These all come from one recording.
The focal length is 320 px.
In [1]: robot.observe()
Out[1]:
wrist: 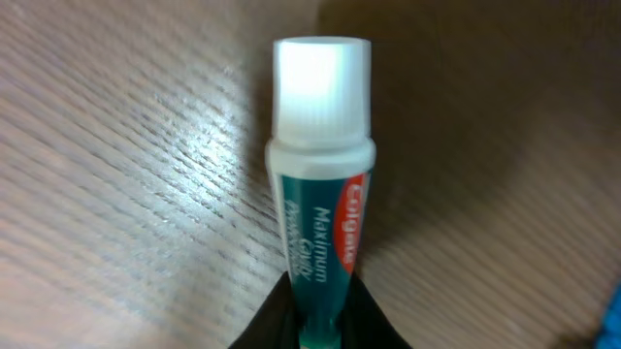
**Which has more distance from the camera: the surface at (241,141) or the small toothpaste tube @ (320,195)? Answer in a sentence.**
The surface at (241,141) is further away.

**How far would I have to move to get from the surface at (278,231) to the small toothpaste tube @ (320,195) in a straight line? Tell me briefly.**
Around 4.3cm.

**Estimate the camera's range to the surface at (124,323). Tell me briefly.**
Looks like 12.0cm.

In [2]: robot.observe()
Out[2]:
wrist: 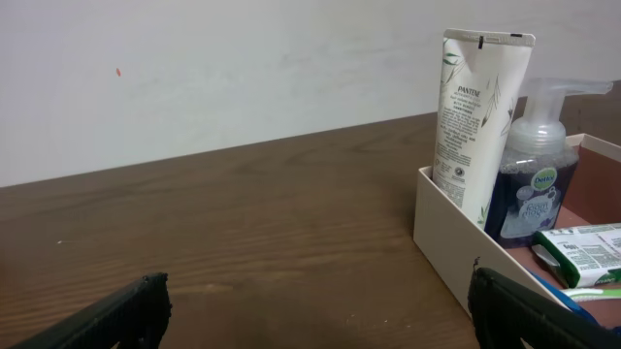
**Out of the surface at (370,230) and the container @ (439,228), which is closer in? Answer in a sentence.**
Pretty sure it's the container @ (439,228).

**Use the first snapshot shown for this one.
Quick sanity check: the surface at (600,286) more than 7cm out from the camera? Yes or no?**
Yes.

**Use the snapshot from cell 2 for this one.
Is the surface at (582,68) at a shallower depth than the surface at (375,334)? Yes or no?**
No.

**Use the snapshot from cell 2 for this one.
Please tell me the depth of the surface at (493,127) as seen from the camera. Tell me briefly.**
22.3cm or so.

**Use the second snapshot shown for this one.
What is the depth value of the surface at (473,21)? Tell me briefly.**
About 57.5cm from the camera.

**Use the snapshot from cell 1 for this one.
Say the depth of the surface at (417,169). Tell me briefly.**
Roughly 9.3cm.

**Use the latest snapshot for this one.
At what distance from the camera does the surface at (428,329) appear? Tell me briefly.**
Roughly 25.9cm.

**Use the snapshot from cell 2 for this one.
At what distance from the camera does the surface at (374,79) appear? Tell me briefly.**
Depth: 59.5cm.

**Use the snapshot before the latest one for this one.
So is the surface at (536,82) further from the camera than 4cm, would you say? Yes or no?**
Yes.

